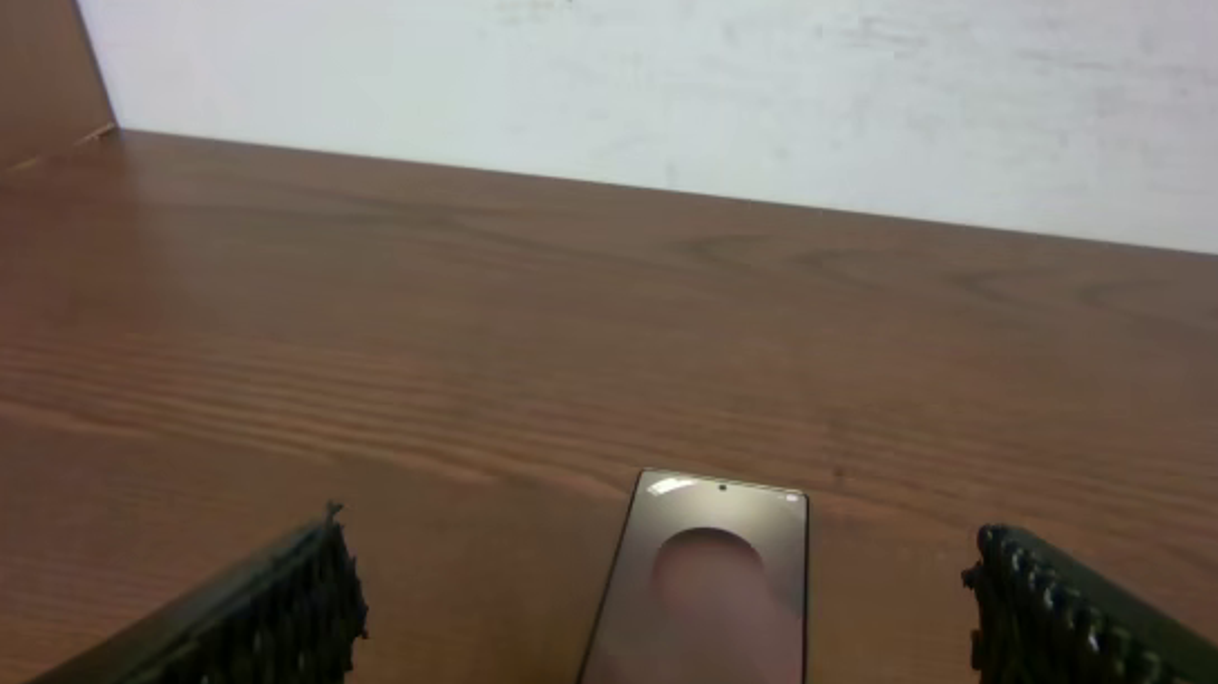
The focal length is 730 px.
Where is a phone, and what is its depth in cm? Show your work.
Pixel: (702, 622)
Edge pixels: (606, 588), (805, 591)
Span in the image = √((805 - 606)² + (591 - 588)²) = 199 px
True span ≈ 7.8 cm
Depth = focal length × true span / span in the image = 730 × 7.8 / 199 = 28.6 cm
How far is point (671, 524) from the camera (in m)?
0.312
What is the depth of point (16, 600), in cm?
25.7
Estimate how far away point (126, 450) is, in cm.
32.1
